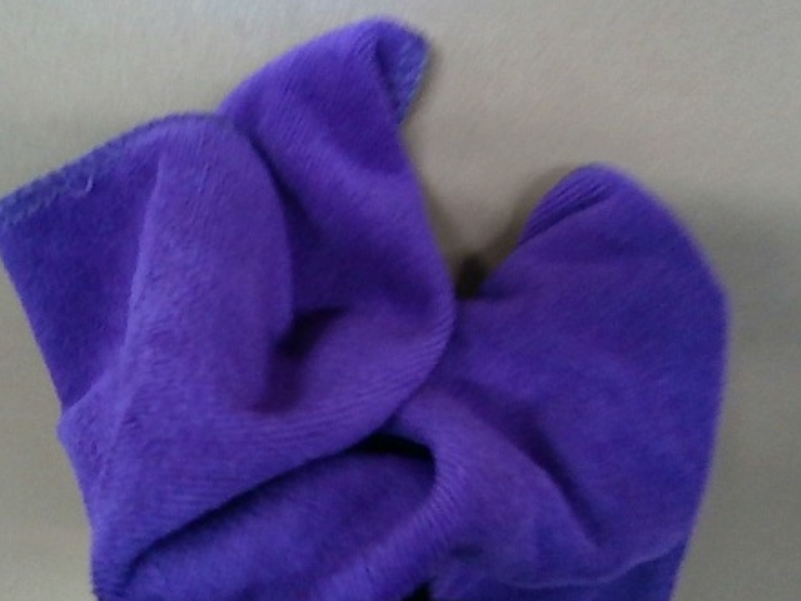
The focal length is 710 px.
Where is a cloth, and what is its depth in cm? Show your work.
Position in the image: (365, 388)
Opposite edges: (74, 466), (716, 281)
Span in the image = √((716 − 74)² + (466 − 281)²) = 668 px
Real span ≈ 13.8 cm
Depth = focal length × real span / span in the image = 710 × 13.8 / 668 = 14.7 cm
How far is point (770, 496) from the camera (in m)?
0.180
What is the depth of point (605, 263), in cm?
15.1
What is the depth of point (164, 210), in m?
0.138
